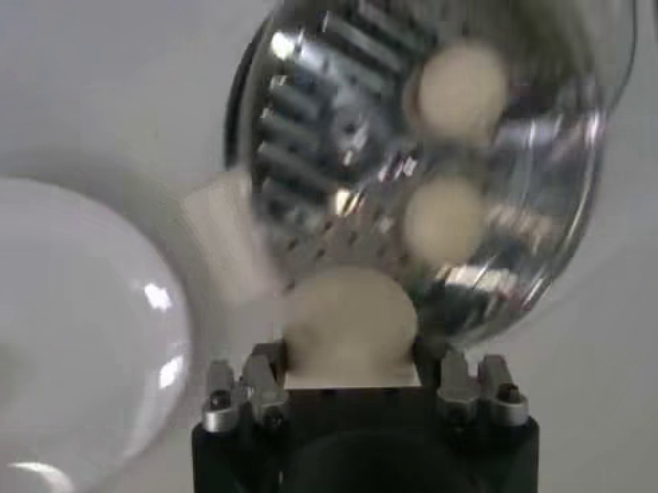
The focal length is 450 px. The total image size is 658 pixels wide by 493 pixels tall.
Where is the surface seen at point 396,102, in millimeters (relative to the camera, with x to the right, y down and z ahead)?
(55, -117, 361)

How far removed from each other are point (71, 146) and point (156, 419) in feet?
0.952

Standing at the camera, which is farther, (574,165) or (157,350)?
(157,350)

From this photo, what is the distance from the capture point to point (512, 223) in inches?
15.98

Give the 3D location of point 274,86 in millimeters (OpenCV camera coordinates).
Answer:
(-40, -118, 331)

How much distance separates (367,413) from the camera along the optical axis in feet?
0.512

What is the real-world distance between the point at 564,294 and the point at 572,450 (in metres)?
0.219

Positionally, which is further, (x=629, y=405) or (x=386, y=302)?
(x=629, y=405)

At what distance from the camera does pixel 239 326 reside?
19.99 inches

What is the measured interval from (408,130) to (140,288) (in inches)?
11.97

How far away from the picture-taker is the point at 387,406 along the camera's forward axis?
159mm

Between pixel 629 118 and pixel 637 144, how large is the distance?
4.9cm

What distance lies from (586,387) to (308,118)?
1.641ft

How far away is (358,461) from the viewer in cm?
12.7

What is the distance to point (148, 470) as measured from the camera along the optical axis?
499mm

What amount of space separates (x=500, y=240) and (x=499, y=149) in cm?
8.3

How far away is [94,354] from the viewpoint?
45.1 centimetres

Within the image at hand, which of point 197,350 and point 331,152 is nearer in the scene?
point 331,152

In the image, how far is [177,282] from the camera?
1.537 feet

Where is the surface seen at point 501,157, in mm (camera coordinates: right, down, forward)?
(156, -80, 395)

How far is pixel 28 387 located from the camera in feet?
1.437

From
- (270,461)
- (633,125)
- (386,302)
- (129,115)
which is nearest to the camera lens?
(270,461)

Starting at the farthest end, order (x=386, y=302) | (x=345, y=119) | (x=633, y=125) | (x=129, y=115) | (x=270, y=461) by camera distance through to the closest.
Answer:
(x=633, y=125) → (x=129, y=115) → (x=345, y=119) → (x=386, y=302) → (x=270, y=461)
